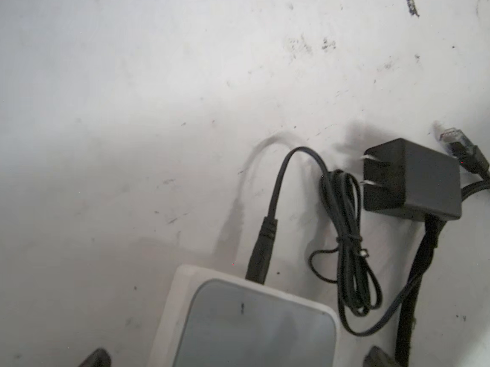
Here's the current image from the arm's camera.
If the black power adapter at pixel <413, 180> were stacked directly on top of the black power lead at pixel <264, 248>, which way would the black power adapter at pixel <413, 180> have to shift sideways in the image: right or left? left
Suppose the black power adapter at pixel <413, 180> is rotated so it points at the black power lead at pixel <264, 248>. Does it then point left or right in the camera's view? left
